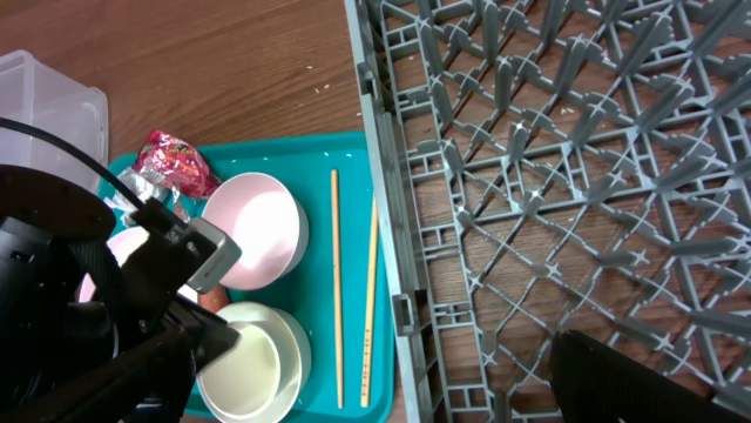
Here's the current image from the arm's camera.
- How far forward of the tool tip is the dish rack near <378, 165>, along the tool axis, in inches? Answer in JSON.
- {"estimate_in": 8.3}
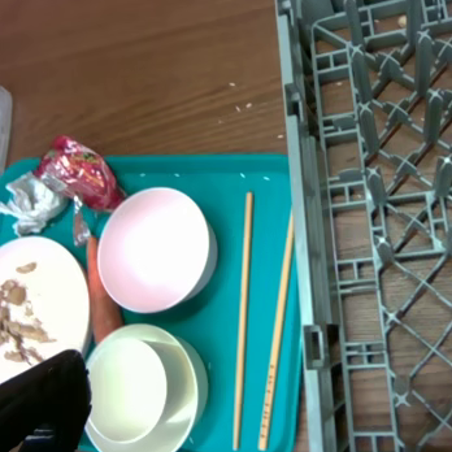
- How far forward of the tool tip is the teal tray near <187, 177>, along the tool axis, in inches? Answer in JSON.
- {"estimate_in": 14.4}
